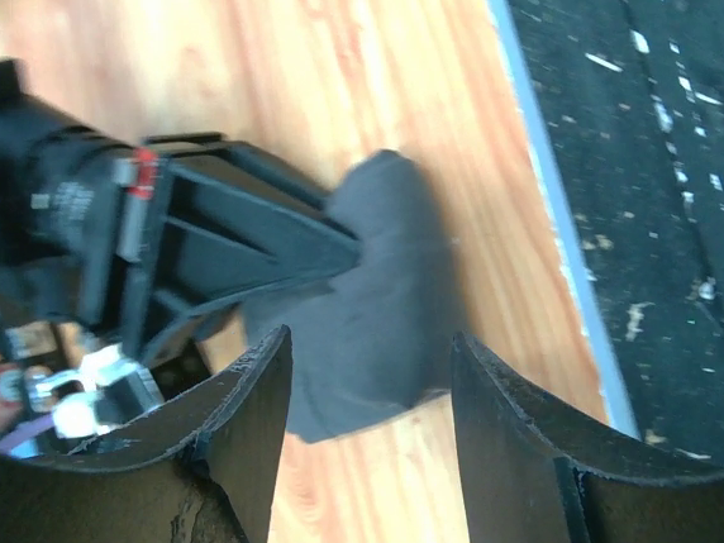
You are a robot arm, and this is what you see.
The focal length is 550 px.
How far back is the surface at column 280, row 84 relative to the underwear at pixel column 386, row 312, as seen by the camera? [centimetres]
Close to 6.6 cm.

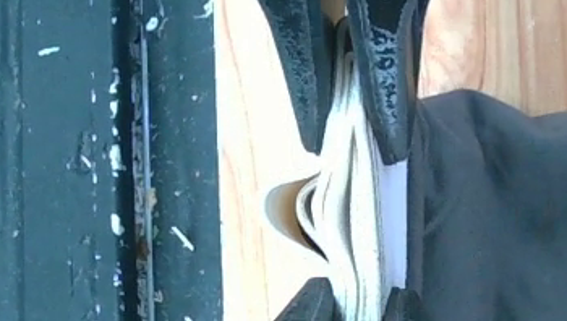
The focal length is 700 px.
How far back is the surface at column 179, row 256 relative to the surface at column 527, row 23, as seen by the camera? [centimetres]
Close to 5.6 cm.

